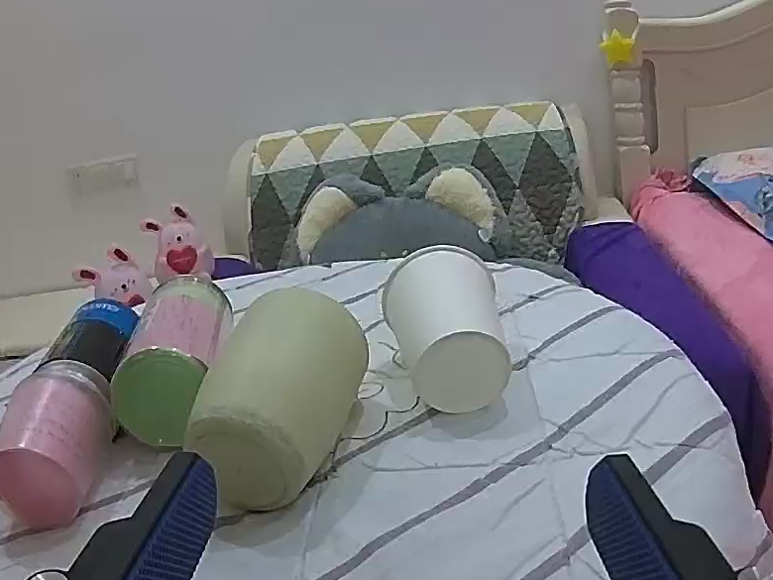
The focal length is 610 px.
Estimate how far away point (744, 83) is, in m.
1.135
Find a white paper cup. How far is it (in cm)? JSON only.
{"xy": [439, 294], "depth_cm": 34.0}
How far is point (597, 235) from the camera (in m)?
1.023
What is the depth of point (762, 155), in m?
1.088
